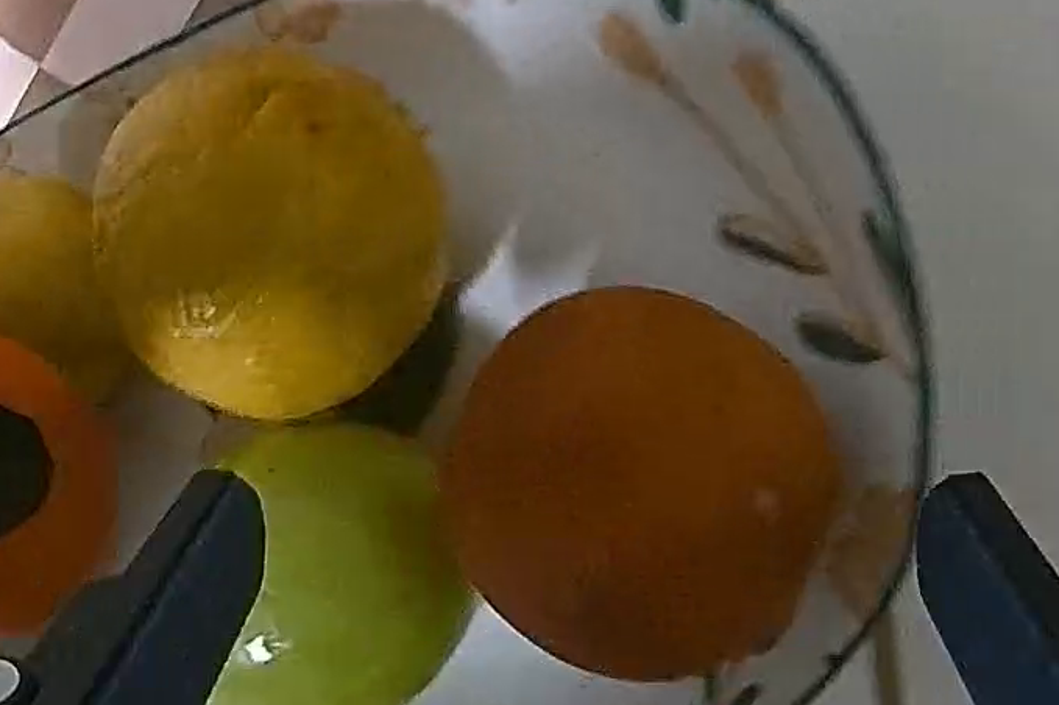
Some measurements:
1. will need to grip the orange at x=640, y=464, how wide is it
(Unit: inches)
2.0 inches
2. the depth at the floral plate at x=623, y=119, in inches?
6.6 inches
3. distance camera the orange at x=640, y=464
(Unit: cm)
11.6 centimetres
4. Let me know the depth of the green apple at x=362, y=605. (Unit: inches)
5.4 inches
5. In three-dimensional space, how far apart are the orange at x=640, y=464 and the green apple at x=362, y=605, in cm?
5.4 centimetres
